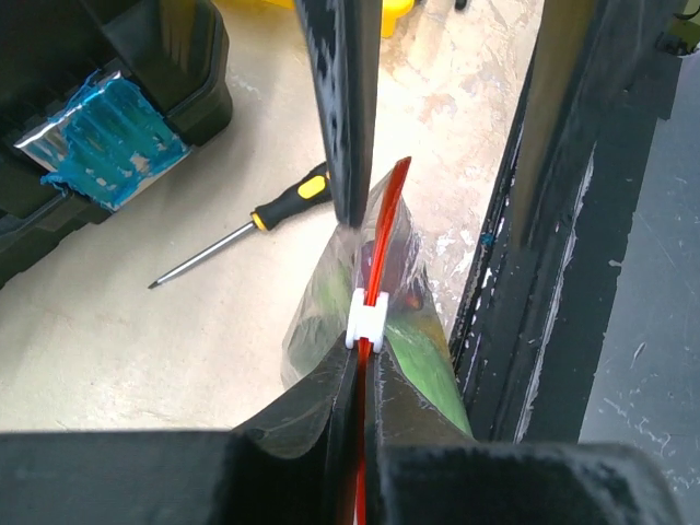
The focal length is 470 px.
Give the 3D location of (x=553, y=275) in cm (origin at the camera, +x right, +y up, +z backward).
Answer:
(17.2, -1.1, -38.3)

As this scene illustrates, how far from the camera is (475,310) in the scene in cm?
38.3

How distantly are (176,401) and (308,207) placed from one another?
18.3cm

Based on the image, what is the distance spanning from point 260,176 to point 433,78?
17.6cm

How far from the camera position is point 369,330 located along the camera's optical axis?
0.124 m

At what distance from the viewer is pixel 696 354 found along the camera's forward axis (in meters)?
0.370

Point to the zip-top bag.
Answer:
(316, 312)

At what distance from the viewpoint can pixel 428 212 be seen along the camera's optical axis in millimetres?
399

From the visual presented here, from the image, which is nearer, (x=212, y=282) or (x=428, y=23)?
(x=212, y=282)

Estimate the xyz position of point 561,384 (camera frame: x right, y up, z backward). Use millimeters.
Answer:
(172, -99, -368)

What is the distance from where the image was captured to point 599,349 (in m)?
0.372

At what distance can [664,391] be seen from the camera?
0.366 metres

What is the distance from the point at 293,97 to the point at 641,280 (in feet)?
1.107

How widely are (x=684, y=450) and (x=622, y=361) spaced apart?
3.37 inches

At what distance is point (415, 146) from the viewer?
408 millimetres

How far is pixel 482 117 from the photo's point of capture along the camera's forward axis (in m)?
0.412

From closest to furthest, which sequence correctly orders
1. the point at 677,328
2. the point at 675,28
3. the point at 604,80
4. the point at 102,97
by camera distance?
the point at 604,80 < the point at 102,97 < the point at 677,328 < the point at 675,28

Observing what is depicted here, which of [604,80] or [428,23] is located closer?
[604,80]
